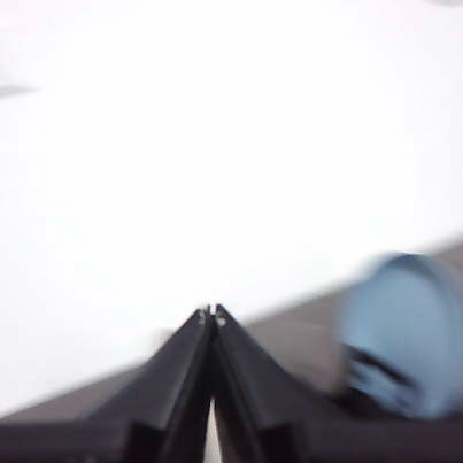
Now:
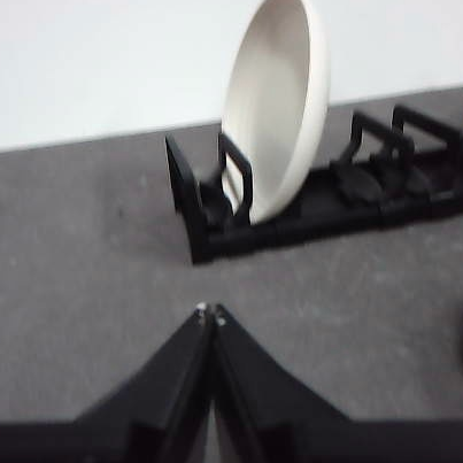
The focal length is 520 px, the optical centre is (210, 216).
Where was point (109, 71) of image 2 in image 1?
[18, 345]
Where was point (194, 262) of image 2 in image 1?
out of view
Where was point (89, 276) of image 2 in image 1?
out of view
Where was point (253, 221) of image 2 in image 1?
out of view
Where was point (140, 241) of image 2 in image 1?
out of view
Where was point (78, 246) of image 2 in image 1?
out of view
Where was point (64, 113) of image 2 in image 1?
out of view
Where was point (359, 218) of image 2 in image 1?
out of view
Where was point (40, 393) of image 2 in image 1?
out of view
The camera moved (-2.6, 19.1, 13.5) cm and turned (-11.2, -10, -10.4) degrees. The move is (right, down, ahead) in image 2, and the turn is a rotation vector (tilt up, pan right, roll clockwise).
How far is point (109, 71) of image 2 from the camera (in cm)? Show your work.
Match in image 1: (18, 345)
Lens distortion: small
Without the rotation = (18, 345) rotated by (11.2, 10, 10.4) degrees = (109, 212)
Disparity in y = 212 - 71 = 141 px
Pixels from centre = 212 - 216 = -4 px
Depth = (focal length * move down - pixels from centre * move ahead) / disparity = (520 * 19.1 - (-4) * 13.5) / 141 = (9932 - (-54)) / 141 = 9986 / 141 = 70.8 cm
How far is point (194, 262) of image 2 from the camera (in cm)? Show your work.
Match in image 1: out of view, so can't triangulate
Estimated depth ≈ 42.7 cm
